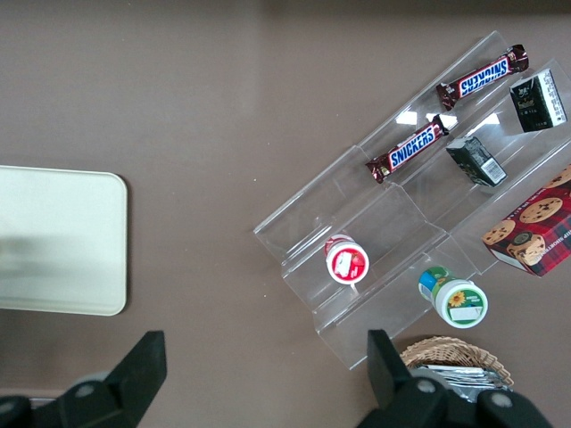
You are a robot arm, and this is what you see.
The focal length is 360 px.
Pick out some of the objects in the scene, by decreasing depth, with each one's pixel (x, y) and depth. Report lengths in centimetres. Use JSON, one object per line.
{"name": "clear plastic organizer tray", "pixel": [427, 213], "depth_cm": 60.0}
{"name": "wicker basket", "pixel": [436, 350], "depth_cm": 59.4}
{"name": "chocolate candy bar", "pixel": [383, 166], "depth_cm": 52.9}
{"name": "small black box", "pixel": [469, 153], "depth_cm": 48.5}
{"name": "white red round container", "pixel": [347, 262], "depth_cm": 41.3}

